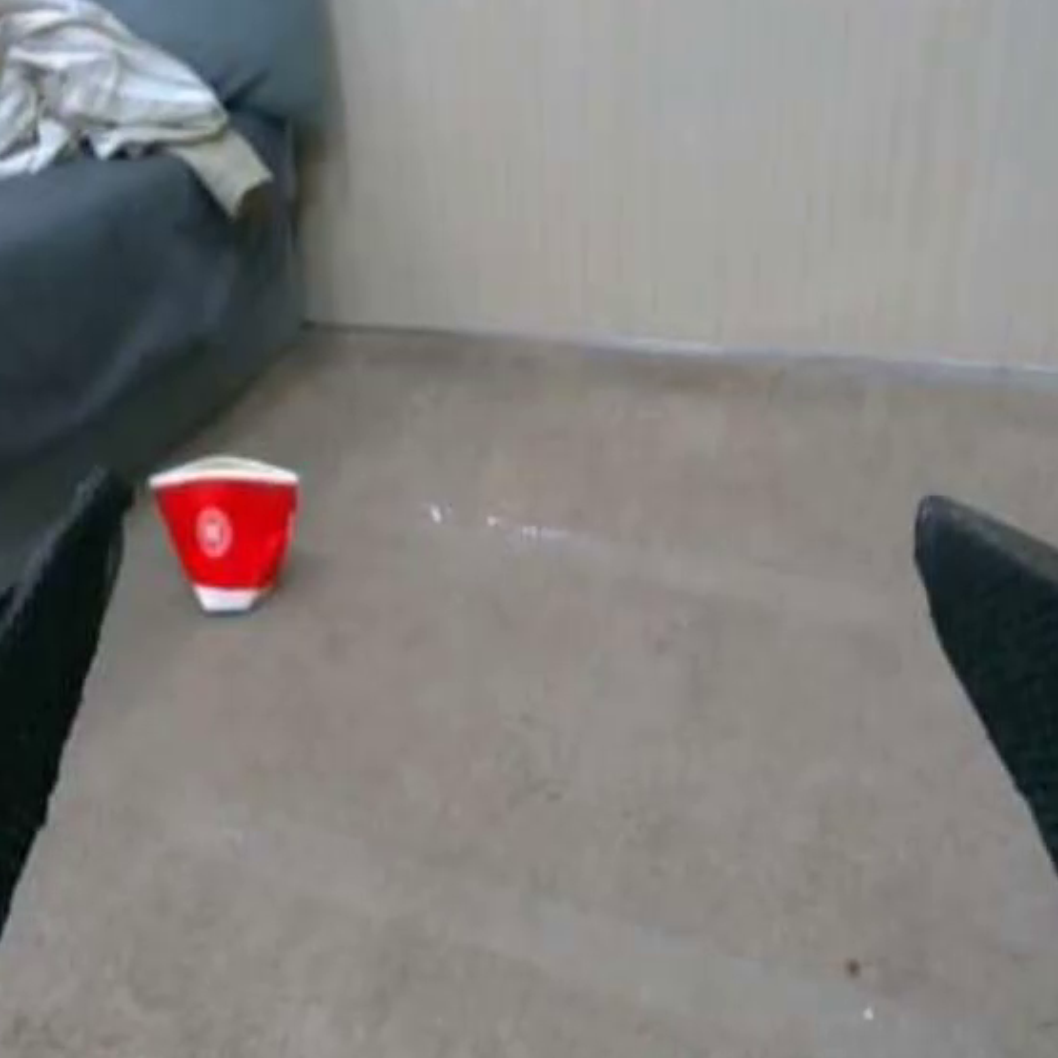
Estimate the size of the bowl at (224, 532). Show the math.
Real span ≈ 12.9 cm
Edges: (176, 552), (298, 504)
Span in the image = √((298 − 176)² + (552 − 504)²) = 131 px
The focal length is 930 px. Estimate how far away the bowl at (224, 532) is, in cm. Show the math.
Distance = focal length × real span ÷ span in the image = 930 × 12.9 ÷ 131 = 91.6 cm
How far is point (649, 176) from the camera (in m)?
1.244
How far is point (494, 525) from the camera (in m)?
1.015
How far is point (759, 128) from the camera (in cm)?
117.5
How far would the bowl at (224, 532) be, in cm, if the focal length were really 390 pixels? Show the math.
Distance = focal length × real span ÷ span in the image = 390 × 12.9 ÷ 131 = 38.4 cm
